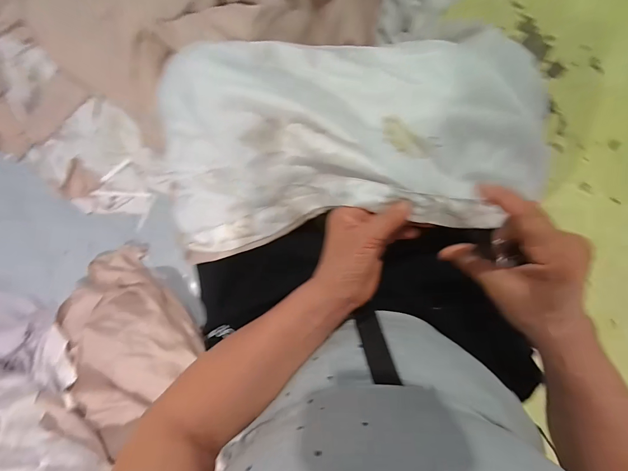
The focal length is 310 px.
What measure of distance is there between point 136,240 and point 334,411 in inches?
29.92

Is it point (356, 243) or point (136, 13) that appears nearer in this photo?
point (356, 243)

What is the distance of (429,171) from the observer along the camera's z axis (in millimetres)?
311

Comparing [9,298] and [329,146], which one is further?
[9,298]

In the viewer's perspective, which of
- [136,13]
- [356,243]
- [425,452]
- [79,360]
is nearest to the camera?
[425,452]

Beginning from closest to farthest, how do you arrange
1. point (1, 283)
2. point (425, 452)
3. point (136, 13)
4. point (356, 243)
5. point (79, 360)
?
point (425, 452)
point (356, 243)
point (136, 13)
point (79, 360)
point (1, 283)

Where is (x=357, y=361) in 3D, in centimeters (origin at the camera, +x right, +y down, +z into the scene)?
(4.1, 11.9, 29.4)

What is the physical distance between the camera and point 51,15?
0.66 m

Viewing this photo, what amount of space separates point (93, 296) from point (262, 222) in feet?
2.42

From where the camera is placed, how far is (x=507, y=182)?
1.009 feet

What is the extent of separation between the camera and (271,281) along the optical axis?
0.36m

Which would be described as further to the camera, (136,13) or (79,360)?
(79,360)

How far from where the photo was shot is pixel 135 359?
0.73m

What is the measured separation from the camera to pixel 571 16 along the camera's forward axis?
0.70 meters

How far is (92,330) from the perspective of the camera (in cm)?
71.8

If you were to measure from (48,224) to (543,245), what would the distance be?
3.521 ft

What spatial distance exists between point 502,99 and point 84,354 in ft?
3.02

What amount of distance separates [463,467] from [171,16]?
816 mm

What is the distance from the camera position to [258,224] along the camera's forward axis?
0.32m

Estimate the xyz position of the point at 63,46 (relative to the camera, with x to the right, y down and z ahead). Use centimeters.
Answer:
(-55.5, -41.9, 69.4)

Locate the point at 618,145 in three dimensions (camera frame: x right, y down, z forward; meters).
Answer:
(0.736, -0.219, 0.757)

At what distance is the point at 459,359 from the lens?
0.33 meters

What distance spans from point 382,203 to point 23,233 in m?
1.01
